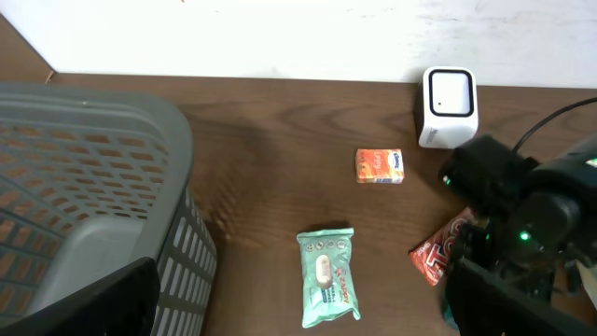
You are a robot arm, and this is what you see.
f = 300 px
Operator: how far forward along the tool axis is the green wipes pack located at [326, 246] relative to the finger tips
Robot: 10.5 in
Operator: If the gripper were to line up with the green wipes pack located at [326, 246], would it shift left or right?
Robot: right
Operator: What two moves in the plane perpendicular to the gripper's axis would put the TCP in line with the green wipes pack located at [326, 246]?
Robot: right by 1.5 in and down by 8.5 in
